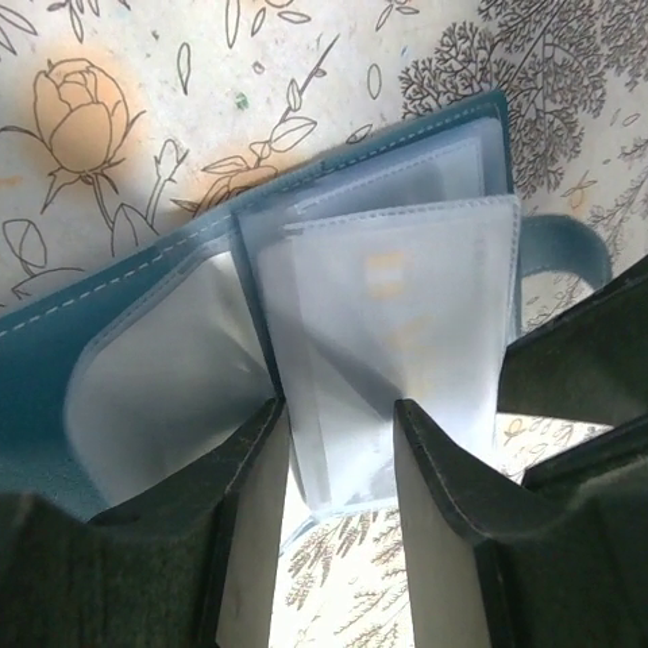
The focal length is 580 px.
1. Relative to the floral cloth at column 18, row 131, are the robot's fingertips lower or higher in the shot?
lower
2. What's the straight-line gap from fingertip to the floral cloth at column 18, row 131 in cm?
9.2 cm
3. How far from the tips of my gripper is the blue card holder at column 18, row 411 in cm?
7.3 cm
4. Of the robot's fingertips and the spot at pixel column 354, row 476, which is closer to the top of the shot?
the robot's fingertips
